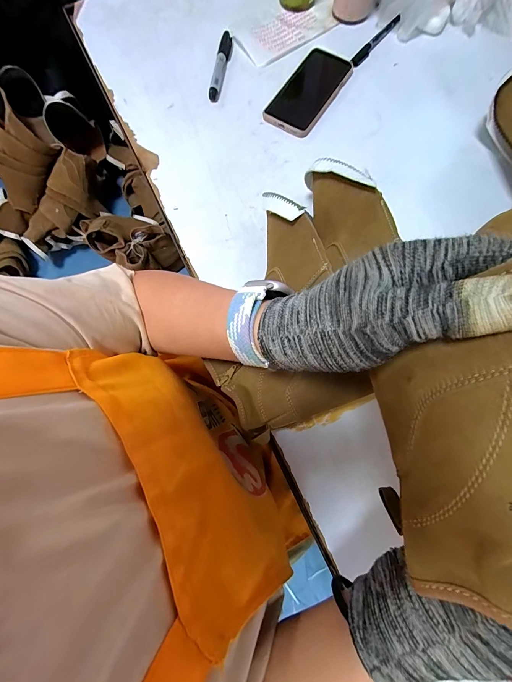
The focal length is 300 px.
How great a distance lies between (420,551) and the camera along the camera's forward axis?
158 mm

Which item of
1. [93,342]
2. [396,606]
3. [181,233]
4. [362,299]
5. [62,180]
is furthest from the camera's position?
[62,180]

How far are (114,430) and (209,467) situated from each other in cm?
9.3

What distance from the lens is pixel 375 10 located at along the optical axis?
0.522 metres

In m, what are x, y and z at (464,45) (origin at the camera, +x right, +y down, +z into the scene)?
(0.364, -0.515, 0.520)

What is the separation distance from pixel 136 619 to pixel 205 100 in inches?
24.43

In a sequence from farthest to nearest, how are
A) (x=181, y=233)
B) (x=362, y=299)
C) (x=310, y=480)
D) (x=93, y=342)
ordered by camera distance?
1. (x=181, y=233)
2. (x=310, y=480)
3. (x=93, y=342)
4. (x=362, y=299)

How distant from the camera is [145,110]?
0.487m

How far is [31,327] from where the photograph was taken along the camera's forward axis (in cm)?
20.3

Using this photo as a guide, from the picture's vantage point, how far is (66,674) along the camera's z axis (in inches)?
4.79

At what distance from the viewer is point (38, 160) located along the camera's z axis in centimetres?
109.5

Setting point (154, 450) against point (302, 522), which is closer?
point (154, 450)

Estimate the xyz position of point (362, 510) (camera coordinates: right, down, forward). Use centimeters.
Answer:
(11.8, 18.8, 33.1)

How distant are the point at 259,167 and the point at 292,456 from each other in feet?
1.347

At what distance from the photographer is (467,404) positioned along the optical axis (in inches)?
5.51

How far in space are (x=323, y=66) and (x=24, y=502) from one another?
75.6 centimetres

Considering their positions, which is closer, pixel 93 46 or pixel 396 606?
pixel 396 606

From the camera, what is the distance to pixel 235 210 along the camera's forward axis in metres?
0.430

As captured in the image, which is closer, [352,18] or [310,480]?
[310,480]

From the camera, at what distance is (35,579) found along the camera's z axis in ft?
0.426

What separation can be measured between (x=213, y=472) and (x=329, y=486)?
0.511ft

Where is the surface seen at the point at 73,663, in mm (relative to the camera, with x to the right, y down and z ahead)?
(-76, 135, 125)

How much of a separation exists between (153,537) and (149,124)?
56.6cm
